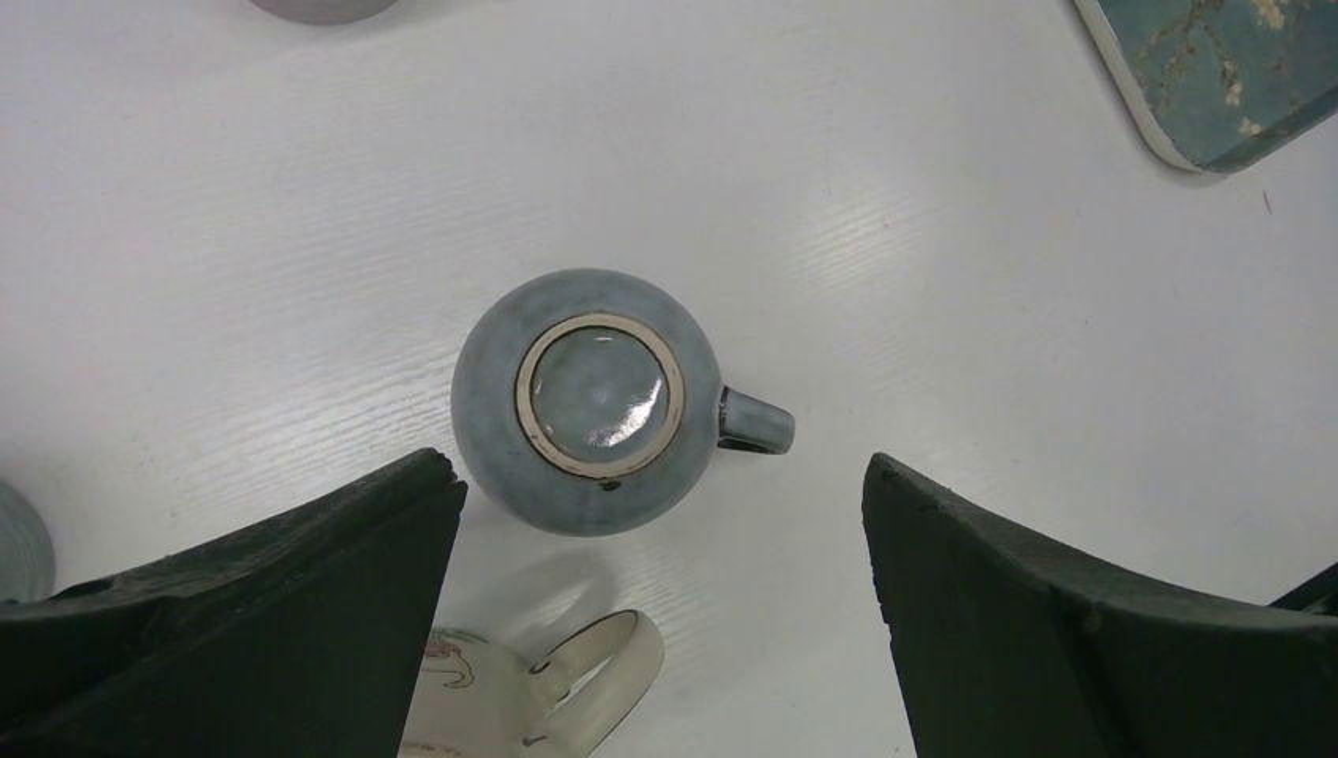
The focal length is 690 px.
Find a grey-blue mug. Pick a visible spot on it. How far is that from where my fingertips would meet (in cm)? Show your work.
Where the fingertips would meet: at (656, 462), depth ~ 14.9 cm
Grey-blue mug: at (597, 409), depth ~ 21.8 cm
Forward = object depth - fingertip depth = 21.8 - 14.9 = 6.9 cm
Right of the fingertips ~ -2.1 cm
Down from the fingertips ~ -0.9 cm
Distance = sqrt(forward**2 + right**2 + down**2) = sqrt(6.9**2 + (-2.1)**2 + (-0.9)**2) = 7.3 cm
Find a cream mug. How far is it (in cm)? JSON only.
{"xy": [485, 711], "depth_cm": 20.5}
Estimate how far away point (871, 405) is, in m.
0.34
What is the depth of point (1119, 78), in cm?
37.9
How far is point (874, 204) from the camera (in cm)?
34.5
